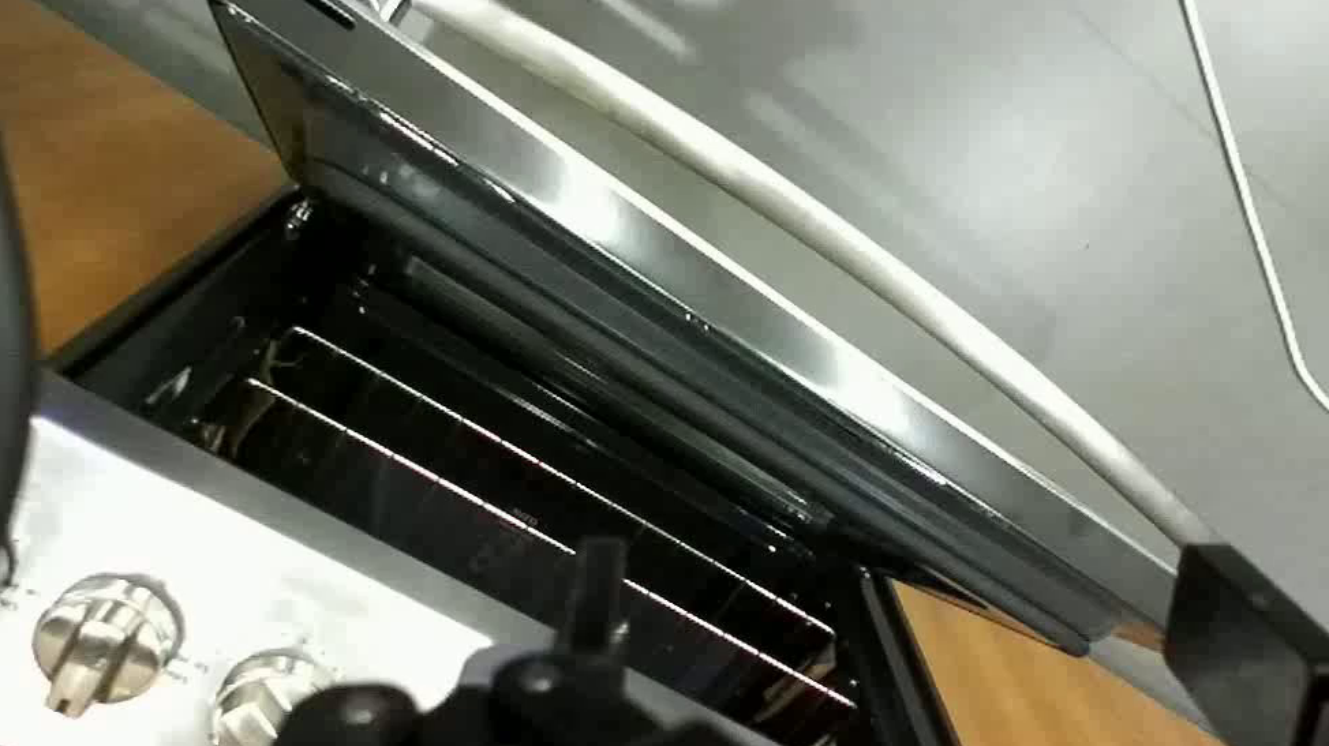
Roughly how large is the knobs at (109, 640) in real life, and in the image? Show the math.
Physical size ≈ 5.3 cm
Edge pixels: (89, 577), (128, 700)
Size in the image = √((128 − 89)² + (700 − 577)²) = 129 px
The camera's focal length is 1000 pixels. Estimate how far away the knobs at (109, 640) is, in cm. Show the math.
Distance from the camera = focal length × physical size / size in the image = 1000 × 5.3 / 129 = 41.1 cm
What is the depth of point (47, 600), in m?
0.390
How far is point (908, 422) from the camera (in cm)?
53.1
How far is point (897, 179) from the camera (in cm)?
129.5
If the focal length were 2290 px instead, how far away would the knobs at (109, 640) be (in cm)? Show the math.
Distance from the camera = focal length × physical size / size in the image = 2290 × 5.3 / 129 = 94.1 cm
